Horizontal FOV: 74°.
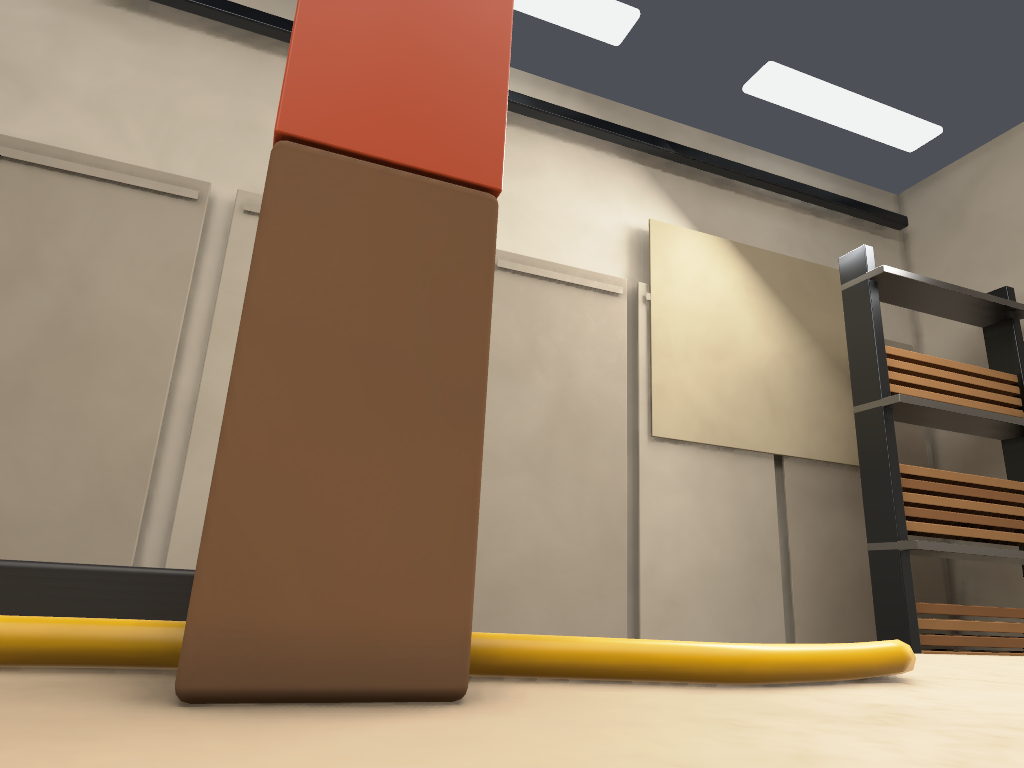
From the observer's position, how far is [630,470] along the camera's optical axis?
259.8 centimetres

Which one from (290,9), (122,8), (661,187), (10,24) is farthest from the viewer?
(661,187)

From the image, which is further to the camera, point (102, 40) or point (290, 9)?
point (290, 9)

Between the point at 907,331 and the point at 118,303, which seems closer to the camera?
the point at 118,303

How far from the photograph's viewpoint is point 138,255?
6.868ft

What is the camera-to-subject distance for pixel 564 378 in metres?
2.54

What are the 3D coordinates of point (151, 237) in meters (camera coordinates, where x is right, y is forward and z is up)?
(-1.134, 2.121, 0.461)

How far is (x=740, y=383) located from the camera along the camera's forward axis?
2822 mm

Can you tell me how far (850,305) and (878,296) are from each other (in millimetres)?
101

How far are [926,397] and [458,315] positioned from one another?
266.4 centimetres

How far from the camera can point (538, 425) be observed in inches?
96.31

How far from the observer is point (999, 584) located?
2.85m

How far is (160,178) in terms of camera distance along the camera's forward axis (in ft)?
7.15

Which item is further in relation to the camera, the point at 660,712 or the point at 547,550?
the point at 547,550

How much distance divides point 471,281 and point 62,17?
8.626 ft

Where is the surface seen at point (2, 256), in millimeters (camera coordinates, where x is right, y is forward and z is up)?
(-1478, 1956, 370)

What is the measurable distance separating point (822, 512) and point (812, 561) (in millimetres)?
217

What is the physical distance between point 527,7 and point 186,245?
151.4 cm

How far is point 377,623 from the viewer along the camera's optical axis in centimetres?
33.7

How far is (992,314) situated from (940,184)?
95.4 centimetres

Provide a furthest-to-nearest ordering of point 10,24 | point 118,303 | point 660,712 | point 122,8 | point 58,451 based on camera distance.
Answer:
point 122,8, point 10,24, point 118,303, point 58,451, point 660,712

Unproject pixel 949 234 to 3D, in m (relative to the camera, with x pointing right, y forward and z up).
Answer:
(2.152, 3.317, 0.735)

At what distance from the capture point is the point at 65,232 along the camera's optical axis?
2.03 meters
